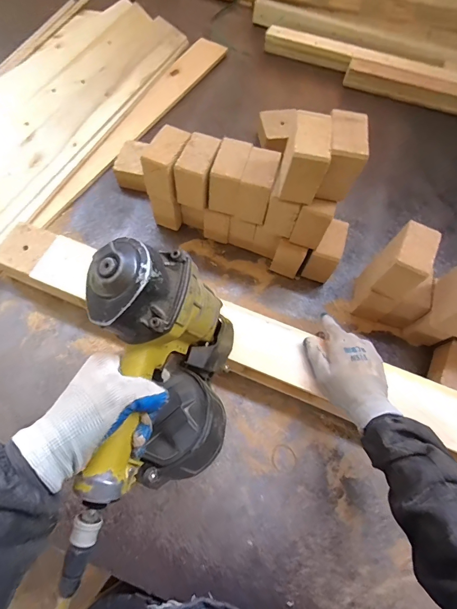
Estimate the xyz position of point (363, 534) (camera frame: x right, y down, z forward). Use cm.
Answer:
(20.6, 35.3, 52.8)

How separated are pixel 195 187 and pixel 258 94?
49.3 centimetres

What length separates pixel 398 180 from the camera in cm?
79.0

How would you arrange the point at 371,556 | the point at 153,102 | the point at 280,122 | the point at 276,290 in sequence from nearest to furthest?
1. the point at 371,556
2. the point at 276,290
3. the point at 280,122
4. the point at 153,102

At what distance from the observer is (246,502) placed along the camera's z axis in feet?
1.742

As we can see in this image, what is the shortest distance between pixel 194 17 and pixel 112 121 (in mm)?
507

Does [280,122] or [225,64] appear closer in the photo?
[280,122]

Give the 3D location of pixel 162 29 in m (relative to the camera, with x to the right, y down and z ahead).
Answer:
(-0.176, -0.735, 0.921)

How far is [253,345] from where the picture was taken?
0.557 meters

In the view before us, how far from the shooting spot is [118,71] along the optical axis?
2.769 ft

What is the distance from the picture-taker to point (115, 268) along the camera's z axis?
0.303m

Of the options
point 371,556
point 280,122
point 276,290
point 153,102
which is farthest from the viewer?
point 153,102

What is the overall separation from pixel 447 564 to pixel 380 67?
106.5 centimetres

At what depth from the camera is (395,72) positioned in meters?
0.919

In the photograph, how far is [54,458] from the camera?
286 mm

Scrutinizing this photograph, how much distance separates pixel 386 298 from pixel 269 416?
0.275 m

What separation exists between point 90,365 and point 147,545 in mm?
338

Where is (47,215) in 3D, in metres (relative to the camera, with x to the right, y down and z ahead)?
(-0.375, -0.185, 0.713)

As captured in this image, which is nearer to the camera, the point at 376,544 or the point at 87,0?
the point at 376,544

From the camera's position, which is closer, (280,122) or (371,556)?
(371,556)

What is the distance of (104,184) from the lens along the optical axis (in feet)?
2.480

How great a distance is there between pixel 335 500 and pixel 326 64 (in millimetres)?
1053

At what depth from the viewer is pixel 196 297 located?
14.50 inches
